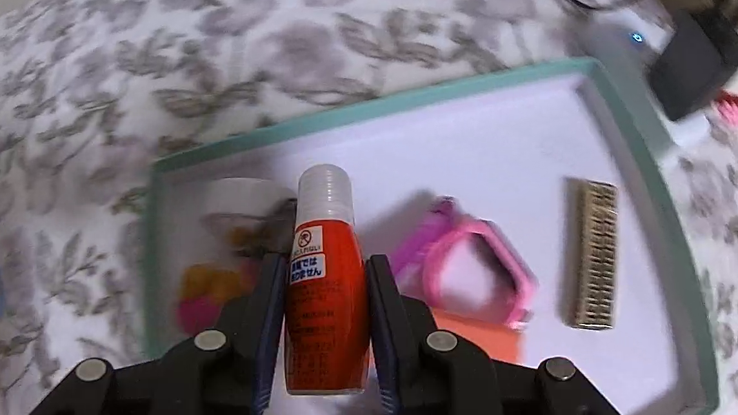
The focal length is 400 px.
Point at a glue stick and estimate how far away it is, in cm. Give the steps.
Pixel: (325, 303)
Edges: (288, 279), (364, 279)
Size in pixels = 364 − 288 = 76 px
Real size ≈ 2.2 cm
Depth = focal length × real size / size in pixels = 400 × 2.2 / 76 = 11.6 cm
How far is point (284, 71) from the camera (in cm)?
27.9
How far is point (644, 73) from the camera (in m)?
0.19
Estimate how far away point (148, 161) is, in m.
0.27
